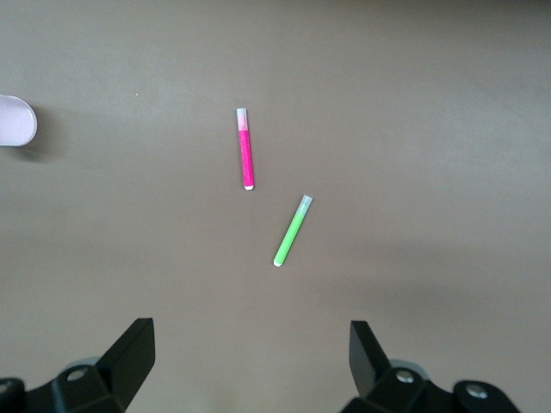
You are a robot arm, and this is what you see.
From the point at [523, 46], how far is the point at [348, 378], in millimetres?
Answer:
around 636 millimetres
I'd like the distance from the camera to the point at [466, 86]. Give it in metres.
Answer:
around 0.533 metres
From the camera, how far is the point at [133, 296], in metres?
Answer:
around 0.596 metres
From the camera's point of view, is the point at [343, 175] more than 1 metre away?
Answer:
no
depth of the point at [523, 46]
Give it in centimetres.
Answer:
around 52.2 centimetres
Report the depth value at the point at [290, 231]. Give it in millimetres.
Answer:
around 570 millimetres
